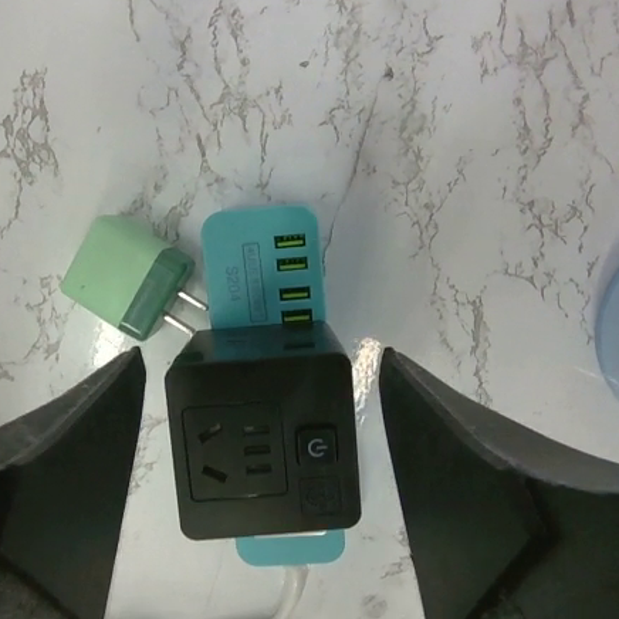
For someone standing behind the camera and facing the same way, is the teal power strip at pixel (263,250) to their right or left of the green plug adapter at pixel (124,274)?
a. left b. right
b.
Seen from the camera, in which direction would pushing the green plug adapter at pixel (124,274) sideways never bring it nearer to the black cube socket adapter at pixel (260,398): right or left?
a. left b. right
a.
